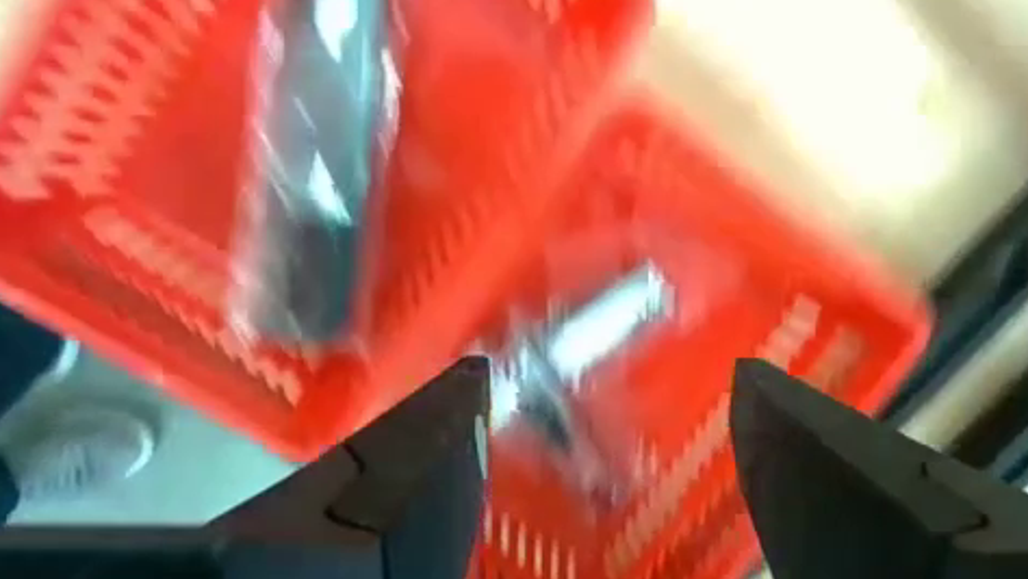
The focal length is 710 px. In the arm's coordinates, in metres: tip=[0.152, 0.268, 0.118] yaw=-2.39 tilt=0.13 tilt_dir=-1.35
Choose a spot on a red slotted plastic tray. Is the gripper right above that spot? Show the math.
Red slotted plastic tray: at (113, 157)
Where the gripper would land: (552, 226)
Gap right in the image: about -0.131 m
Gap up in the image: about 0.025 m
Image right, in the arm's axes = (cos(yaw), sin(yaw)) = (cos(-2.39), sin(-2.39)) = (-0.731, -0.683)
Image up, in the arm's axes = (-sin(yaw), cos(yaw)) = (0.683, -0.731)
Move = gap right * image right + gap up * image up = -0.131 * (-0.731, -0.683) + 0.025 * (0.683, -0.731) = (0.113, 0.071) m
Goal = tip + move = (0.152, 0.268) + (0.113, 0.071) = (0.265, 0.339) m
Distance to move = sqrt(0.113^2 + 0.071^2) = 0.133 m
Lined up (within 0.02 m)? 0.133 >= 0.02, so no
